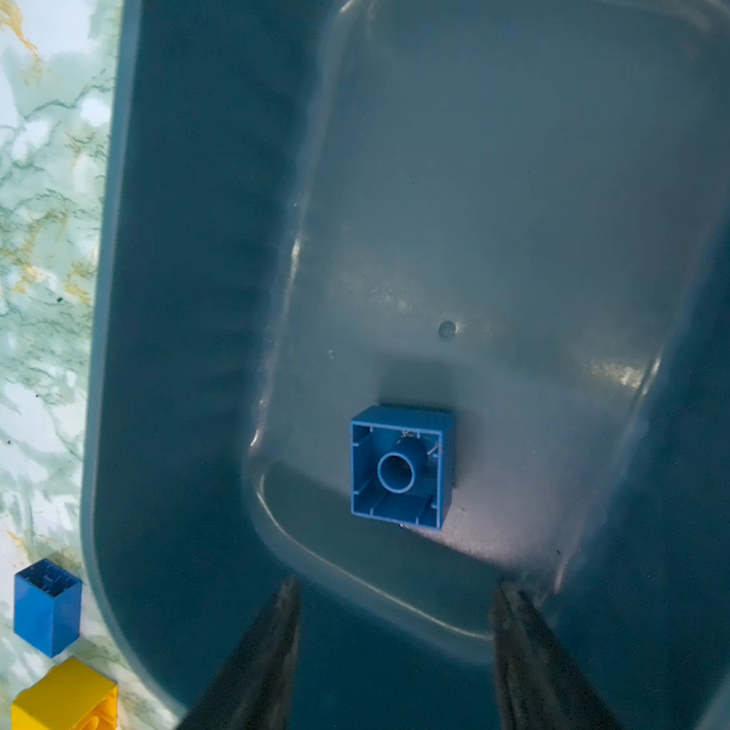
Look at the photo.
To crop the square yellow brick at <63, 715> out of the photo while keeping the blue brick at <46, 585>, which edge should you trim from: top or bottom? Format: JSON -> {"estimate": "bottom"}
Tapping the blue brick at <46, 585> on its left edge sends it which way, toward the centre or away from the centre of the image? Format: JSON -> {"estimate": "toward the centre"}
To grab the blue brick at <46, 585>, should the gripper move toward the left or right side of the image? Format: JSON -> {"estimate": "left"}
